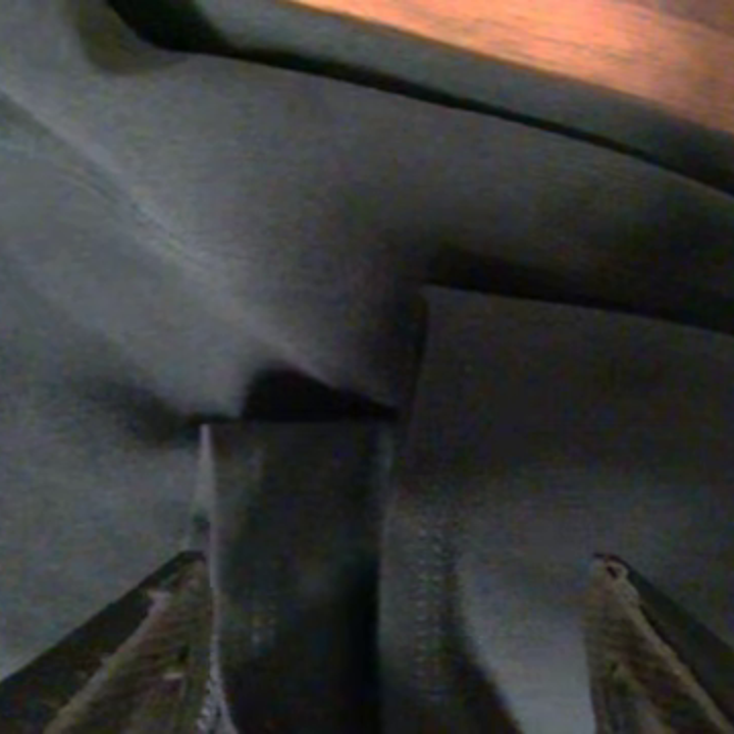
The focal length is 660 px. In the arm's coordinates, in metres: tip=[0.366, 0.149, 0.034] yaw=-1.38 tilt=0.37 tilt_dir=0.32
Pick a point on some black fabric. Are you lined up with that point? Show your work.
Black fabric: at (94, 237)
Going straight down, the gripper lands at: (406, 542)
Offset right in the image ≈ -0.063 m
Offset up in the image ≈ 0.057 m
Image right, in the arm's axes = (cos(yaw), sin(yaw)) = (cos(-1.38), sin(-1.38)) = (0.190, -0.982)
Image up, in the arm's axes = (-sin(yaw), cos(yaw)) = (0.982, 0.190)
Move = offset right * image right + offset up * image up = -0.063 * (0.190, -0.982) + 0.057 * (0.982, 0.190) = (0.044, 0.073) m
Target = tip + move = (0.366, 0.149) + (0.044, 0.073) = (0.410, 0.222) m
Distance to move = sqrt(0.044^2 + 0.073^2) = 0.085 m
Lined up (within 0.02 m)? 0.085 >= 0.02, so no
